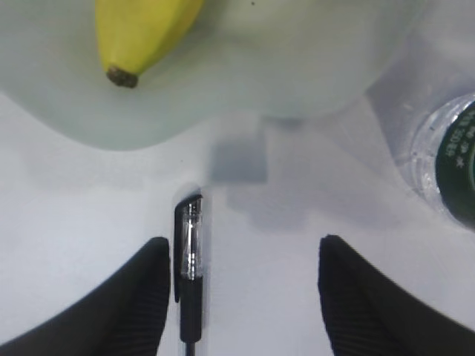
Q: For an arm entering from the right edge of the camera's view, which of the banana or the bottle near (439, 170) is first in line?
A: the bottle
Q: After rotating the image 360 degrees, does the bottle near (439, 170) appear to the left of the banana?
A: no
